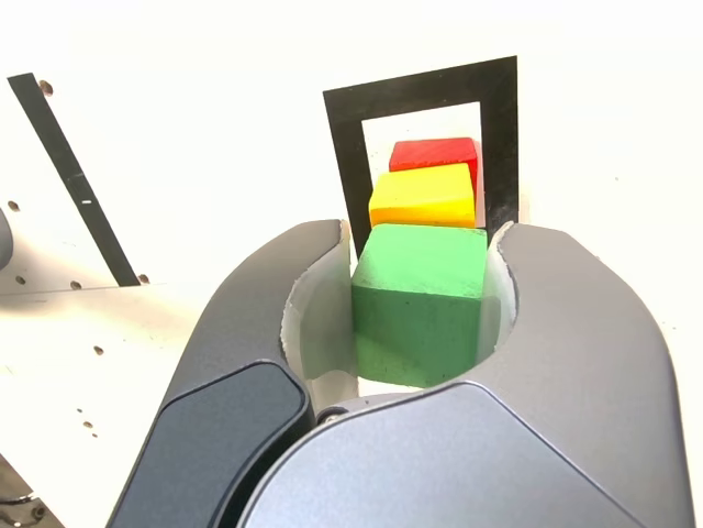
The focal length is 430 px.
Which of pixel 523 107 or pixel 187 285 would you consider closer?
pixel 523 107

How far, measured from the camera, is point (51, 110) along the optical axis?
0.862 ft

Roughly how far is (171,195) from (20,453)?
428 millimetres

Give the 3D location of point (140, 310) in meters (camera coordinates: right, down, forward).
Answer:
(-0.164, 0.036, 0.336)

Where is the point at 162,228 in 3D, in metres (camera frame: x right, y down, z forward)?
(-0.127, -0.025, 0.291)

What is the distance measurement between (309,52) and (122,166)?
14.4cm

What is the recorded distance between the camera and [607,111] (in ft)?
0.676

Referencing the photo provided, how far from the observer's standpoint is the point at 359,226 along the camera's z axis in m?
0.263

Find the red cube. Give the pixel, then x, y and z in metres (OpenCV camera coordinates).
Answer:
[434, 153], at (0.041, -0.053, 0.206)

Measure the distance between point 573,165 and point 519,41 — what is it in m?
0.069

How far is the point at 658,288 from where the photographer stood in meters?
0.246

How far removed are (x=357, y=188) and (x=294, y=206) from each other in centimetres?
4.1

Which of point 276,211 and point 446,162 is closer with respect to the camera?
point 446,162

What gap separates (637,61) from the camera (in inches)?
7.64

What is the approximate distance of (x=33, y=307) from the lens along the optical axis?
1.171ft

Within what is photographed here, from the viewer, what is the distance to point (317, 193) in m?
0.257

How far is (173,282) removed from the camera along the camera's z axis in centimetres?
31.4

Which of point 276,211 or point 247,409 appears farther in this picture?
point 276,211
